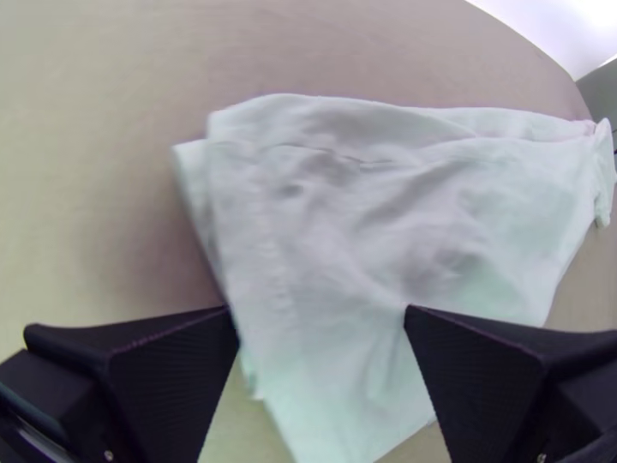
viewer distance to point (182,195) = 11.7cm
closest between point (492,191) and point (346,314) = point (346,314)
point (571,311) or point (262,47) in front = point (262,47)
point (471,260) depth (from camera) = 13.7cm
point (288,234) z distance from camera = 11.2cm
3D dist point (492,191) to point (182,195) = 16.9cm
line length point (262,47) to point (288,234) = 11.5cm
